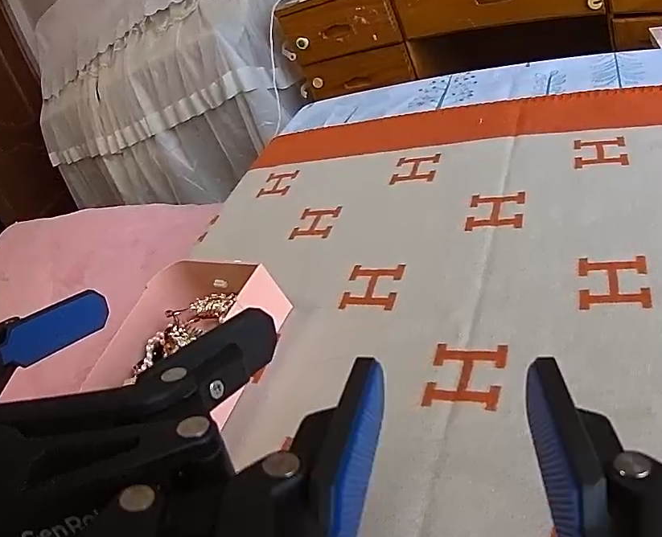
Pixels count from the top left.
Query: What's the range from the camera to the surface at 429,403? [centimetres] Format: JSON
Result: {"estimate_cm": 27}
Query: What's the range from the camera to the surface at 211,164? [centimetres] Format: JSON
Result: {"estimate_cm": 163}
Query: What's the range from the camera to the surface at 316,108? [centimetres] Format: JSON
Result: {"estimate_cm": 70}
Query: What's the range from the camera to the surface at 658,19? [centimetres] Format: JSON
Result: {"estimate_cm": 76}
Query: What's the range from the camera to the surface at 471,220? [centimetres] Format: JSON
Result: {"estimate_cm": 37}
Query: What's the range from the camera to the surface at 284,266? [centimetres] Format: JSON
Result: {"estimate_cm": 44}
